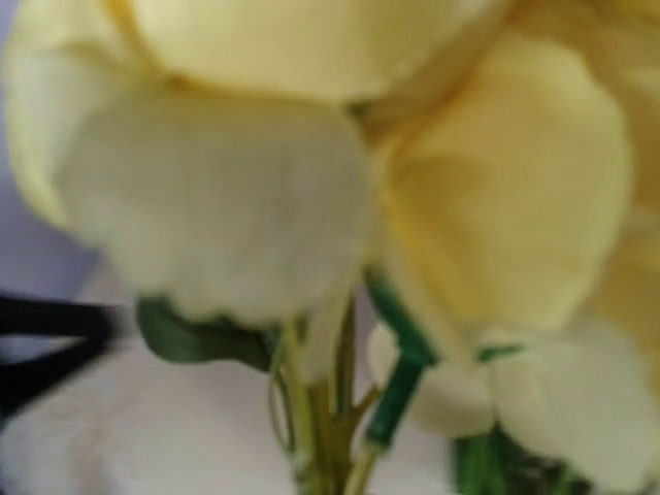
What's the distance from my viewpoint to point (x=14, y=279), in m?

Roughly 0.599 metres

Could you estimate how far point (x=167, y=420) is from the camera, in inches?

Roughly 15.1 inches

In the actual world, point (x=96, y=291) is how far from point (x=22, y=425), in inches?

Roughly 7.4 inches

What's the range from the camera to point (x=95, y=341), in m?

Roughly 0.194 metres

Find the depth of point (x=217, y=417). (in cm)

Roughly 35.1 centimetres

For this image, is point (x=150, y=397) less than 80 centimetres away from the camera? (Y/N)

Y

